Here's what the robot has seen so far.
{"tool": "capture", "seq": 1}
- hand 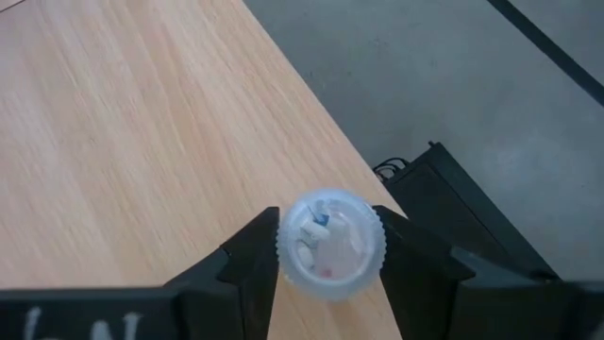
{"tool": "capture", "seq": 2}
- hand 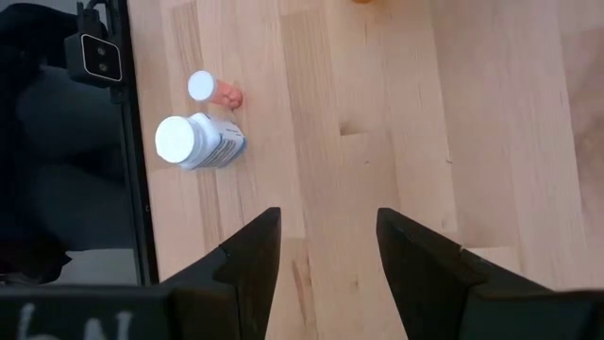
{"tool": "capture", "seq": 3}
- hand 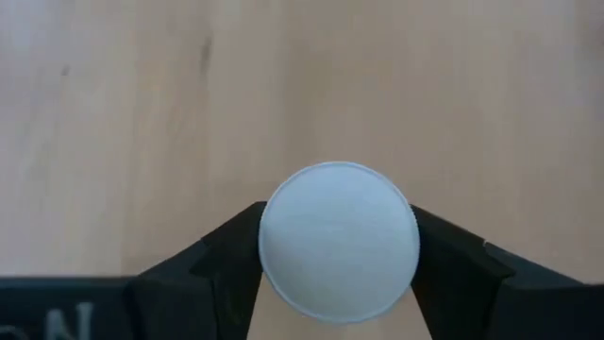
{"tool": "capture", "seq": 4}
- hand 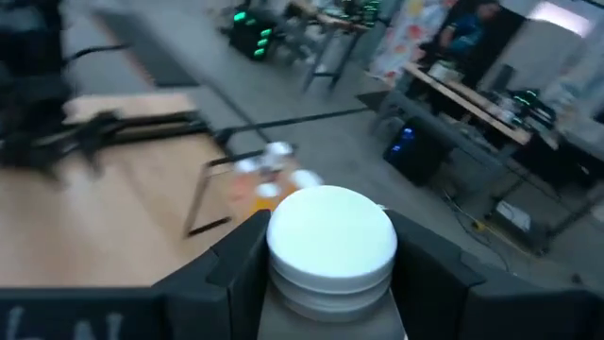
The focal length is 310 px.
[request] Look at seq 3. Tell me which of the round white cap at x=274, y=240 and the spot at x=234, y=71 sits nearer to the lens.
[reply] The round white cap at x=274, y=240
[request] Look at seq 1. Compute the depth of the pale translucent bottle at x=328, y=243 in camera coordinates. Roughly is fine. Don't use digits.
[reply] Eighty-seven millimetres
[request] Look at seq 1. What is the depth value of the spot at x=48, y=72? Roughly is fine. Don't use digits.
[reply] One hundred eighty-seven millimetres
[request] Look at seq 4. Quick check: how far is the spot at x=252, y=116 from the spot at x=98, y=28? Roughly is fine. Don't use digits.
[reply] One thousand four hundred ten millimetres
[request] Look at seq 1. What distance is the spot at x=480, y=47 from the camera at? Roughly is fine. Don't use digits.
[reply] One thousand one hundred thirty-four millimetres
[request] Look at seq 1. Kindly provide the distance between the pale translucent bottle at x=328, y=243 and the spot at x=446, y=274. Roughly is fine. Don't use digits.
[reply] Thirty-three millimetres
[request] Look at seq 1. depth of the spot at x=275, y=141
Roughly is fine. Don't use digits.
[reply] One hundred seventy millimetres
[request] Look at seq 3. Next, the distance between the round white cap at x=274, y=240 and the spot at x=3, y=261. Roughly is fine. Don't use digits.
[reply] One hundred seventy-seven millimetres
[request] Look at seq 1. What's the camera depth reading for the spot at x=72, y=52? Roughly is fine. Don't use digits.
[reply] One hundred ninety millimetres
